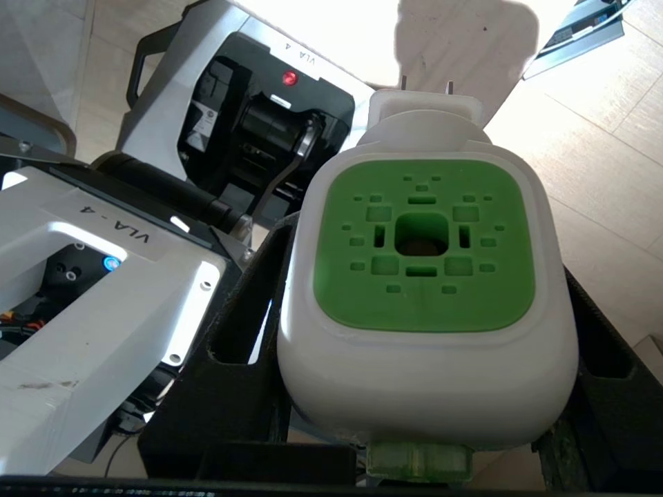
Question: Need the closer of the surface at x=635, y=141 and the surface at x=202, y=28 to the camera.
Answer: The surface at x=202, y=28

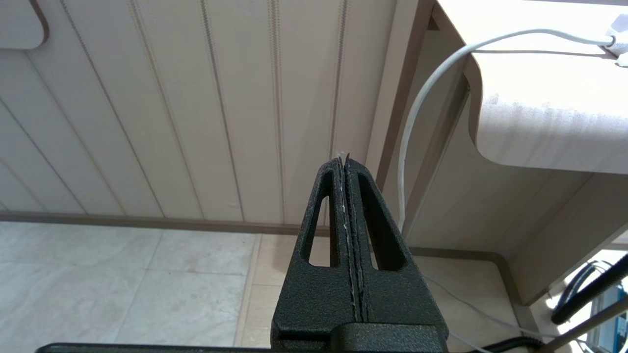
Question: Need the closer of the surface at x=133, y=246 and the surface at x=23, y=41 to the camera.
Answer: The surface at x=23, y=41

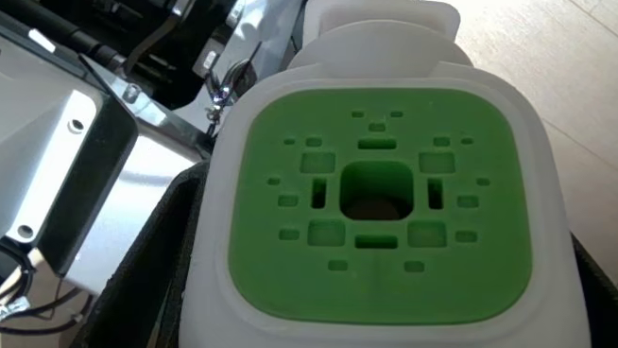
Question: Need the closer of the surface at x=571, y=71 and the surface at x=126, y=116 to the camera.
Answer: The surface at x=126, y=116

